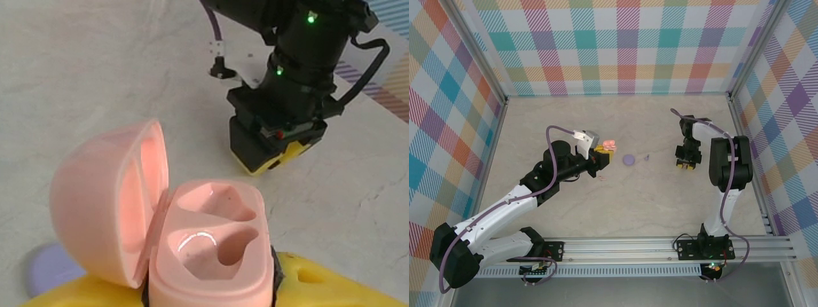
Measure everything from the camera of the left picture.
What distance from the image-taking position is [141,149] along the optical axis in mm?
83

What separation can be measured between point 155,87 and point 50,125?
13.8 cm

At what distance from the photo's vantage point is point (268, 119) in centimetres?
40.1

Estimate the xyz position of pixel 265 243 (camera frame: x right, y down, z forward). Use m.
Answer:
(0.010, 0.015, 0.078)

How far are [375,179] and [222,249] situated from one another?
503 millimetres

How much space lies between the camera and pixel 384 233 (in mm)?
487

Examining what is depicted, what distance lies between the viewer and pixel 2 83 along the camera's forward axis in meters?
0.467

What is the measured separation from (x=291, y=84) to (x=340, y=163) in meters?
0.191

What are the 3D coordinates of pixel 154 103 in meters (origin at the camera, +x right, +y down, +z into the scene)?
(-0.058, -0.058, 0.516)

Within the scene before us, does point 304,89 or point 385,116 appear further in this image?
point 385,116

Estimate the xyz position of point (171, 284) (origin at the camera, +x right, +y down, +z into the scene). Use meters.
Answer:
(-0.005, 0.019, 0.067)

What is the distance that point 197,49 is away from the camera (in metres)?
0.616

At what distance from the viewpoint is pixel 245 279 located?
0.225ft

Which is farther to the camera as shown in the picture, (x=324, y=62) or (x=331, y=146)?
(x=331, y=146)

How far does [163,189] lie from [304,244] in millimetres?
372

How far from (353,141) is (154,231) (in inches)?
21.21

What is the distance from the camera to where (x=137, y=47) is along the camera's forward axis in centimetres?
58.0

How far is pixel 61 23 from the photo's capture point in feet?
1.853

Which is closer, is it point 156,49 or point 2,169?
point 2,169

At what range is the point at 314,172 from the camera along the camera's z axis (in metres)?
0.519

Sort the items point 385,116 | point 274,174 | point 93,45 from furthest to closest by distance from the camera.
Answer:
point 385,116
point 93,45
point 274,174

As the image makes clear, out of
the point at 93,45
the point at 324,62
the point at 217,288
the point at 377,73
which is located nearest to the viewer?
the point at 217,288

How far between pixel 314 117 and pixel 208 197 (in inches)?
13.56
